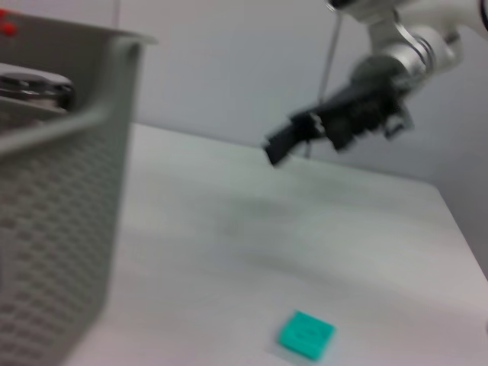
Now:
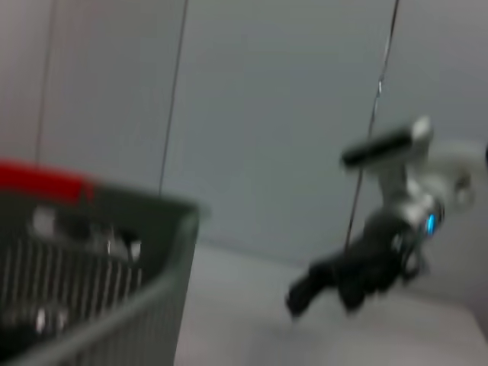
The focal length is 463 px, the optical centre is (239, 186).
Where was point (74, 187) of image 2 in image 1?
out of view
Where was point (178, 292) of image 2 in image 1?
[112, 129]
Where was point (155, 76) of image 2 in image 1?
out of view
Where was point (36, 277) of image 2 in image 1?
out of view
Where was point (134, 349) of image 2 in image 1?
[54, 184]
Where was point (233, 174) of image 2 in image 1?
[189, 41]
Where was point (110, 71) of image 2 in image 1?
out of view
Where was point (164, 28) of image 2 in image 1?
out of view
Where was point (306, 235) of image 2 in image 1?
[270, 108]
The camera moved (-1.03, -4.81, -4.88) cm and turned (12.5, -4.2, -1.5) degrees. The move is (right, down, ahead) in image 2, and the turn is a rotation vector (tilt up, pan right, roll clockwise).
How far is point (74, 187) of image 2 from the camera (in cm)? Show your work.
In image 1: out of view, so can't triangulate
Depth by eye ≈ 40.4 cm
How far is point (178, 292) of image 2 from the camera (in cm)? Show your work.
In image 1: (112, 129)
Lens distortion: small
With the camera's turn undone = (112, 129) rotated by (-12.5, 4.2, 1.5) degrees = (149, 228)
Shift in y = 228 - 292 = -64 px
Pixels from centre = 228 - 186 = 42 px
Depth = (focal length · move down - pixels from centre · move ahead) / shift = (463 · (-4.81) - 42 · (-4.88)) / (-64) = (-2227.03 - (-204.96)) / (-64) = -2022.07 / (-64) = 31.6 cm
